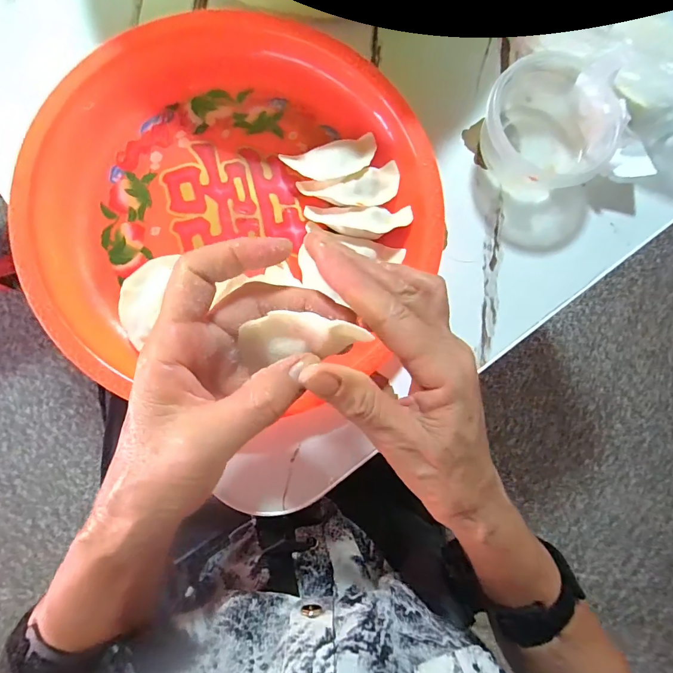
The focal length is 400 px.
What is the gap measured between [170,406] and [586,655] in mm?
293

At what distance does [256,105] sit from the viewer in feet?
1.033

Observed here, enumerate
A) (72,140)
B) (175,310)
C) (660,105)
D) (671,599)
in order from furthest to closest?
(671,599), (660,105), (72,140), (175,310)

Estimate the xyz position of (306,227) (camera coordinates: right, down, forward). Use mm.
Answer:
(-23, -85, 310)

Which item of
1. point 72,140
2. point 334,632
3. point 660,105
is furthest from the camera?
point 660,105

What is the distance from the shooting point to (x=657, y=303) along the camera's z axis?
1006mm

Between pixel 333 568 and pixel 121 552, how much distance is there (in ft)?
0.601

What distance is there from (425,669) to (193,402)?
16.6cm

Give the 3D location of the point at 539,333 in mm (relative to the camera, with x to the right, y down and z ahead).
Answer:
(514, -8, 1008)

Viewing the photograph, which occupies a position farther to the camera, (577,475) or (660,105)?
(577,475)

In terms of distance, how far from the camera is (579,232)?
0.337 m

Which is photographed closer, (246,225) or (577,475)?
(246,225)

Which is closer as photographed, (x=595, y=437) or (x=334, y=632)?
(x=334, y=632)

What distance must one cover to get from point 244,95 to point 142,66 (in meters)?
0.074

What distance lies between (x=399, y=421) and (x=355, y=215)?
176 mm

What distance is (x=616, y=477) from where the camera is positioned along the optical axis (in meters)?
0.972

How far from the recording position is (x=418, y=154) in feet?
1.004

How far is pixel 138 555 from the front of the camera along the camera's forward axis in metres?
0.193

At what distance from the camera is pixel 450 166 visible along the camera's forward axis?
34.4 cm

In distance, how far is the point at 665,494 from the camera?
0.960m

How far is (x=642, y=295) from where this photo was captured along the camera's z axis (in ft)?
3.298

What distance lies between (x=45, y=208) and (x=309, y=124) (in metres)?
0.202

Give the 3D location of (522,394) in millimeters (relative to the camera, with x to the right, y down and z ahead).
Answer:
(468, 147, 1004)
